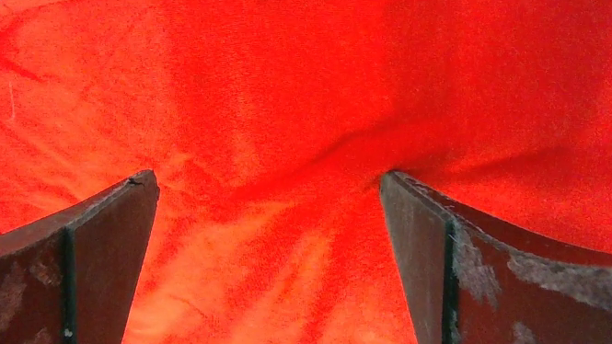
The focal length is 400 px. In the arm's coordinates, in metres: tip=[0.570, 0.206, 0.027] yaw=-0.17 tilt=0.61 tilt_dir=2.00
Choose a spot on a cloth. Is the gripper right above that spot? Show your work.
Cloth: at (291, 86)
Going straight down, the gripper lands at: (296, 143)
Gap right in the picture: about -0.002 m
Gap up in the picture: about 0.025 m
Picture right, in the arm's axes = (cos(yaw), sin(yaw)) = (cos(-0.17), sin(-0.17)) = (0.986, -0.169)
Picture up, in the arm's axes = (-sin(yaw), cos(yaw)) = (0.169, 0.986)
Move = gap right * picture right + gap up * picture up = -0.002 * (0.986, -0.169) + 0.025 * (0.169, 0.986) = (0.002, 0.025) m
New position = tip + move = (0.570, 0.206) + (0.002, 0.025) = (0.572, 0.231) m
Distance to move = sqrt(0.002^2 + 0.025^2) = 0.025 m
Lined up (within 0.02 m)? 0.025 >= 0.02, so no
